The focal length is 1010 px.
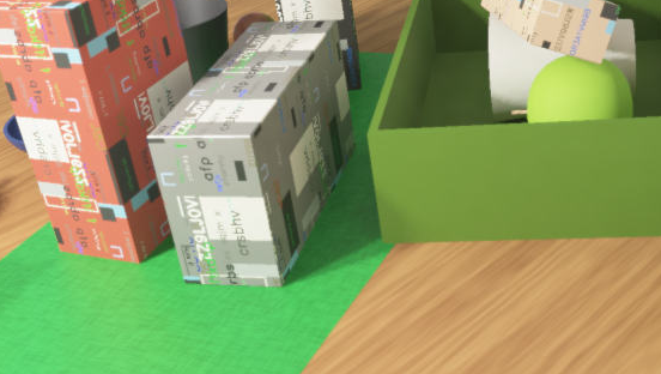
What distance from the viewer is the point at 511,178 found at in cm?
58.0

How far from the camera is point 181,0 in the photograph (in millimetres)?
864

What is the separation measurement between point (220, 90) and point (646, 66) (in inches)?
14.15

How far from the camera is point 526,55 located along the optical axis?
68.2cm

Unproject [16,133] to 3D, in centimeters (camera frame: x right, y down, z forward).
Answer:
(-25.0, -4.2, 81.3)

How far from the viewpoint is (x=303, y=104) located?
62.7 centimetres

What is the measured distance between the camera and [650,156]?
21.92 inches

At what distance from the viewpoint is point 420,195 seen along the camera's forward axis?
1.959 ft

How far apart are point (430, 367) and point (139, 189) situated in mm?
227

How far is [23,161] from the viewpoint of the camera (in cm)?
80.3

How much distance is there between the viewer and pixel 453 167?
1.914ft

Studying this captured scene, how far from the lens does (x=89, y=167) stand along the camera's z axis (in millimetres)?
615

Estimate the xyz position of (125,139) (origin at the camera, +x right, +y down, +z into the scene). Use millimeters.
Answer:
(-124, -29, 615)

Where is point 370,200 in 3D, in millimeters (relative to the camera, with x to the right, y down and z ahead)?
(27, 9, 667)
